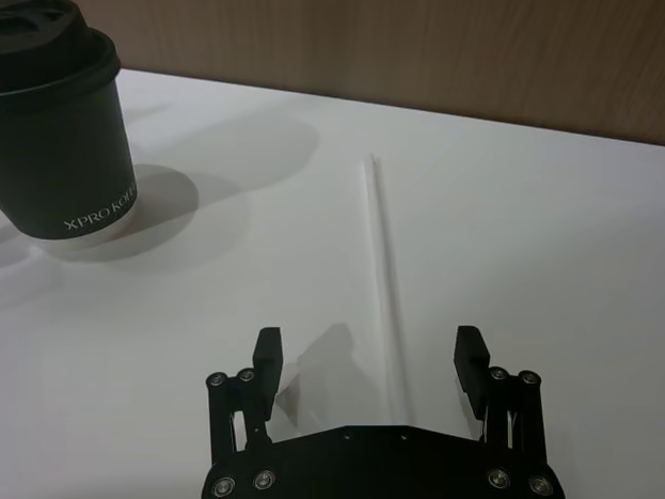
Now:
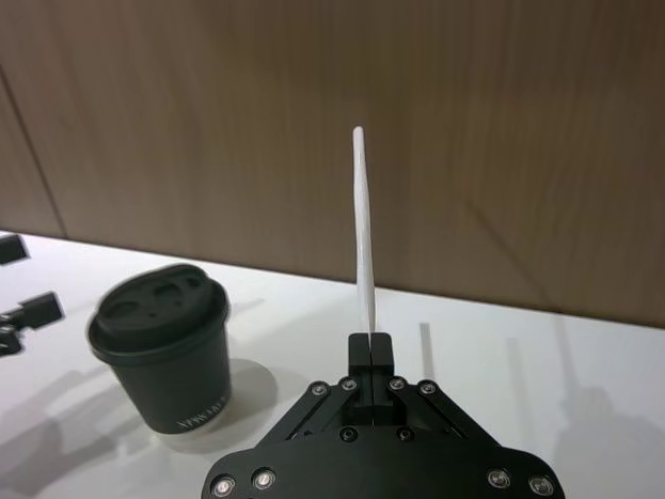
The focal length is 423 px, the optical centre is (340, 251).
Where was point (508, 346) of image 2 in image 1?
[463, 150]
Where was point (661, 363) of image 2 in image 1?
[613, 164]
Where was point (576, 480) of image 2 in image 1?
[539, 265]
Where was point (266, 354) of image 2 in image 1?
[179, 159]
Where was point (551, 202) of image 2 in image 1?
out of view
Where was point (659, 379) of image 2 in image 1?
[611, 178]
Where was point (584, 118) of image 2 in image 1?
out of view
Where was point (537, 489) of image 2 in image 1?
on the gripper
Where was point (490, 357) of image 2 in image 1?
[444, 160]
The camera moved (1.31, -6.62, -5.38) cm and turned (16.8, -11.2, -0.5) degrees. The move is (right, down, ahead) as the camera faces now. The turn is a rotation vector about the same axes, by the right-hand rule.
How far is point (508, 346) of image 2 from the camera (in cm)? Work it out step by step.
Match in image 1: (463, 150)
Lens distortion: small
With the camera's turn undone = (463, 150) rotated by (-16.8, 11.2, 0.5) degrees = (555, 275)
Parallax in y = 275 - 346 = -71 px
Pixels from centre = 275 - 251 = 24 px
Depth = (focal length × move down - pixels from centre × move ahead) / parallax = (423 × (-6.62) - 24 × (-5.38)) / (-71) = (-2800.26 - (-129.12)) / (-71) = -2671.14 / (-71) = 37.6 cm
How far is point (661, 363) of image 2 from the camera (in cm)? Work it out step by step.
Match in image 1: (613, 164)
Lens distortion: small
With the camera's turn undone = (613, 164) rotated by (-16.8, 11.2, 0.5) degrees = (743, 289)
Parallax in x = 743 - 661 = 82 px
Pixels from centre = 743 - 340 = 403 px
Depth = (focal length × move right - pixels from centre × move ahead) / parallax = (423 × 1.31 - 403 × (-5.38)) / 82 = (554.13 - (-2168.14)) / 82 = 2722.27 / 82 = 33.2 cm
